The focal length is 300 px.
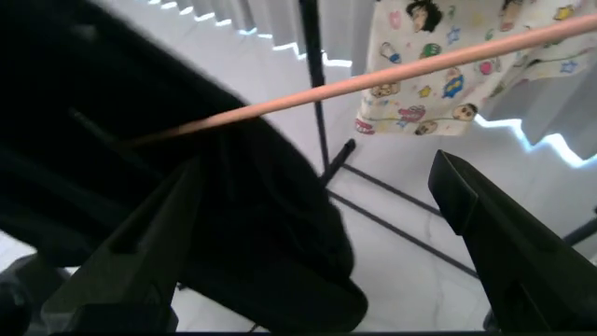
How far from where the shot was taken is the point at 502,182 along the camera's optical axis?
1087mm

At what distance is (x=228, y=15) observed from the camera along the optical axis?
181.3 centimetres

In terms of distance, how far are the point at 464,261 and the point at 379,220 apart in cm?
29.8

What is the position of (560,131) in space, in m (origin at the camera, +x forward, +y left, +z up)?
(1.113, -1.002, 0.131)

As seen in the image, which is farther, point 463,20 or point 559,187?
point 559,187

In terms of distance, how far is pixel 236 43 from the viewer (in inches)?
68.61

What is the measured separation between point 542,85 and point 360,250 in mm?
871

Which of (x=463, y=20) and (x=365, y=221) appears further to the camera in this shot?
(x=365, y=221)

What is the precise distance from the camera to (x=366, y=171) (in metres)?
1.205

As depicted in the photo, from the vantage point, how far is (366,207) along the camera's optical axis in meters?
1.118

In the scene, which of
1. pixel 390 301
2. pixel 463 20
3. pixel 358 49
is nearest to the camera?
pixel 463 20

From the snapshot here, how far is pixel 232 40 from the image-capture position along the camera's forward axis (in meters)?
1.757

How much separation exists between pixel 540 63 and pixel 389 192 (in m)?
0.675

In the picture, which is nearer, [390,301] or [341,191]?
[390,301]

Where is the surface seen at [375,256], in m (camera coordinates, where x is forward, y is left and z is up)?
(1.022, -0.272, -0.309)

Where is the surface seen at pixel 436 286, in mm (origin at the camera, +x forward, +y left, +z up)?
(944, -447, -383)

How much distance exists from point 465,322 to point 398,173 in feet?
1.782

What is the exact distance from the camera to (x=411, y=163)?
1.191 metres

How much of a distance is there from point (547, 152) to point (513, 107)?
0.693 feet

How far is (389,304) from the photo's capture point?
939mm

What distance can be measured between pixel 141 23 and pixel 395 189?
197.6 cm

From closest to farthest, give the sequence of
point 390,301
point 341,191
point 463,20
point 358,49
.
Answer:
1. point 463,20
2. point 390,301
3. point 341,191
4. point 358,49

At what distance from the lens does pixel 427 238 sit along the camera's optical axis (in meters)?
1.026
